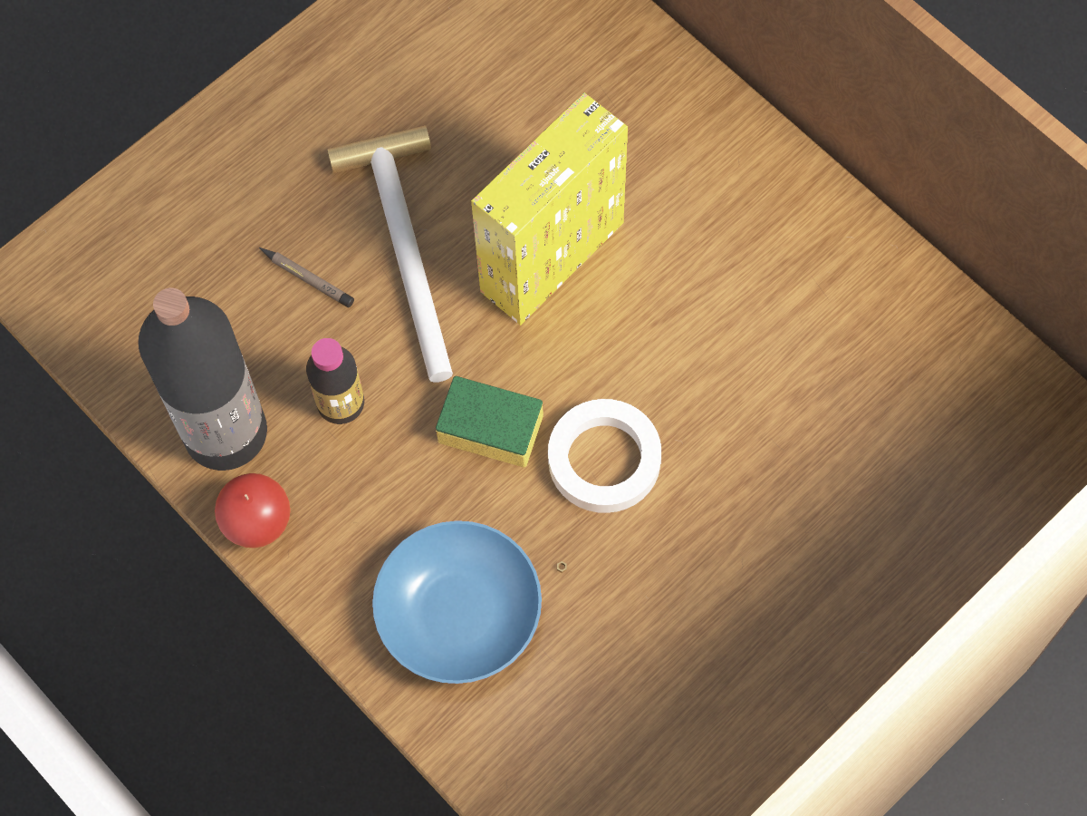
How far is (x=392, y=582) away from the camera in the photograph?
2.037 m

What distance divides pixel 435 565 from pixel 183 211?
0.494 meters

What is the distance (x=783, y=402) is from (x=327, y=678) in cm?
101.7

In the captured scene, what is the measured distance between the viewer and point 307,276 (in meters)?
2.178

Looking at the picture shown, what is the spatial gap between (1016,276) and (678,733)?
590 mm

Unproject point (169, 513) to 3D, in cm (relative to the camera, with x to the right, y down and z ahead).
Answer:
(-54.5, 15.4, 298.5)

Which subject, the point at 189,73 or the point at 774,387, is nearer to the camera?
the point at 774,387

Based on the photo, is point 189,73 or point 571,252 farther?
point 189,73

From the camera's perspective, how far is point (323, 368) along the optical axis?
201.7 cm

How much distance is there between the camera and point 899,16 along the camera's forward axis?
1951mm

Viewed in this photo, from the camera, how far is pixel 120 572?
2.952 meters

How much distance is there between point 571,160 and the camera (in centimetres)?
200.4

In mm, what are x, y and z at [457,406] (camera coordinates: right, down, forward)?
(-87, -1, 2088)

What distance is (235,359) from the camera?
193.1 centimetres

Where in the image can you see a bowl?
(456,602)

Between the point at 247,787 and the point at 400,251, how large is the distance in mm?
987

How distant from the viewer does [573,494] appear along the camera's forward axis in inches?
81.39

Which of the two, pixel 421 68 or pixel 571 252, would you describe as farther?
pixel 421 68
